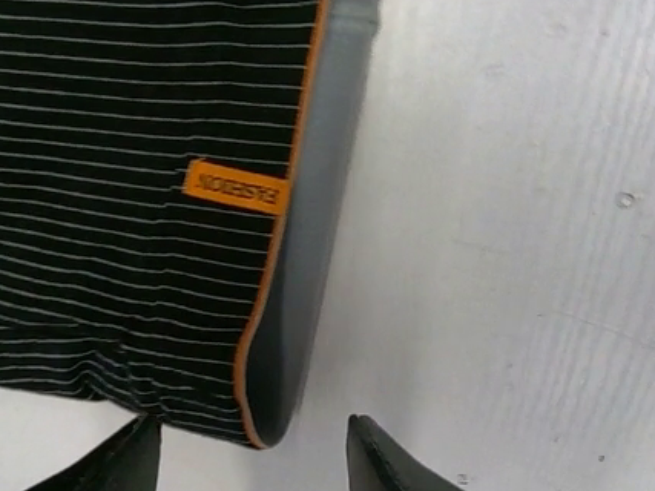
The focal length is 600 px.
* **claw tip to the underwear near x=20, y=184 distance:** 0.111 meters.
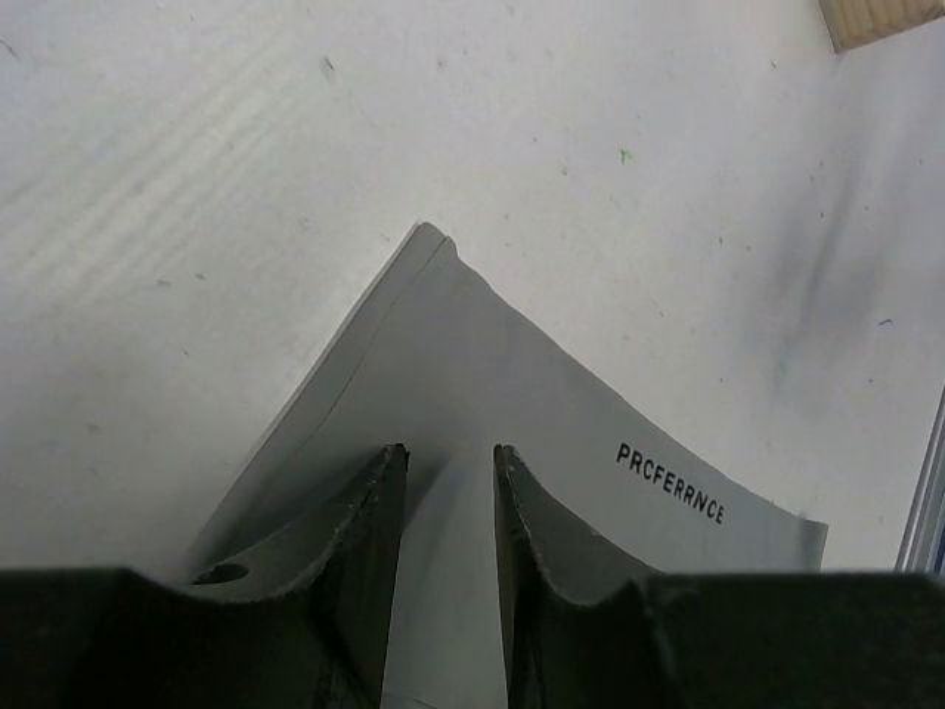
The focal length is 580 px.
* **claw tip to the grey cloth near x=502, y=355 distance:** 0.039 meters.
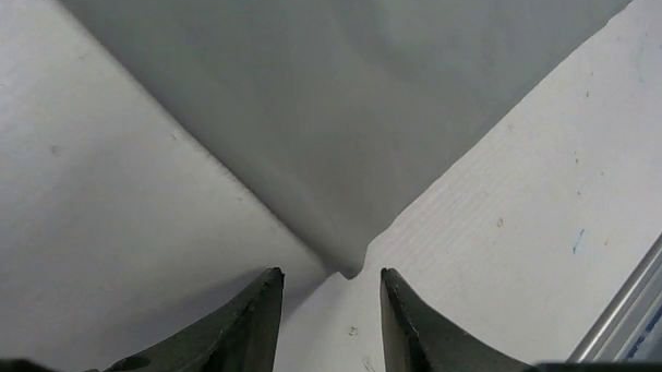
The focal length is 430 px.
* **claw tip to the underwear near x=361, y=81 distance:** 0.069 meters.
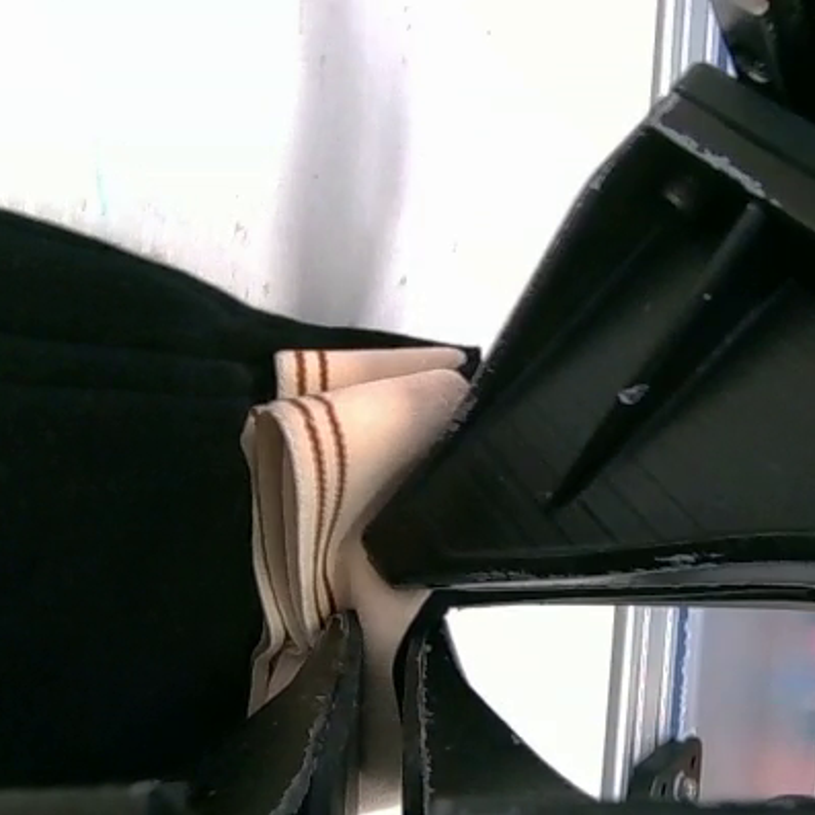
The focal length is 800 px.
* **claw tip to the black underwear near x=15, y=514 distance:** 0.067 meters.
